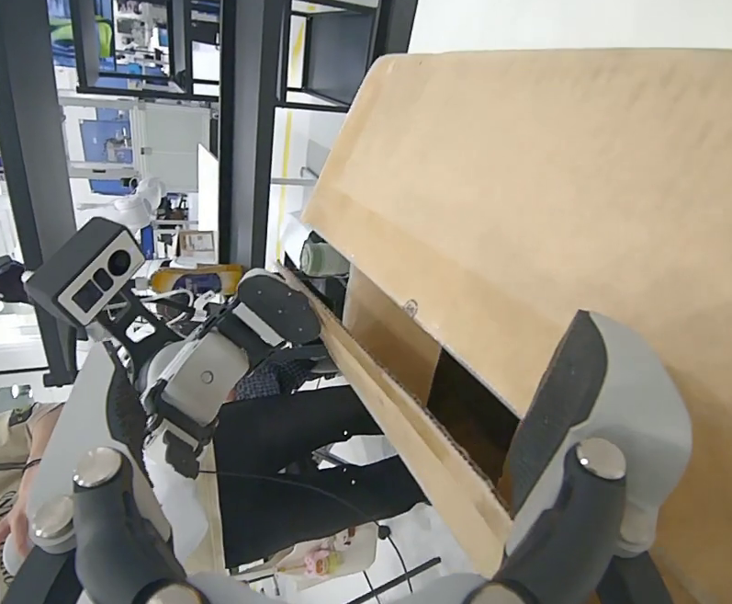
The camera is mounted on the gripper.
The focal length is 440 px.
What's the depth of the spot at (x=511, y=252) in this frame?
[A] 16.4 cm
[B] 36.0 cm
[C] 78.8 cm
[A]
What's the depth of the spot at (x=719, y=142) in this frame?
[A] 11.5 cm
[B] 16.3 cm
[A]
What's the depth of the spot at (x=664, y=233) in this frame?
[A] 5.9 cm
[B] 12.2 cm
[B]
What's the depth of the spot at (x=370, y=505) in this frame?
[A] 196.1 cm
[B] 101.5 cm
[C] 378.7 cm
[B]
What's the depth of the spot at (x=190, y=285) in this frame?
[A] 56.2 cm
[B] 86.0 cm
[B]
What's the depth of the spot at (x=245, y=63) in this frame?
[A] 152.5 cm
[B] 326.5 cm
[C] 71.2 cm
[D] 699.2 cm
[C]
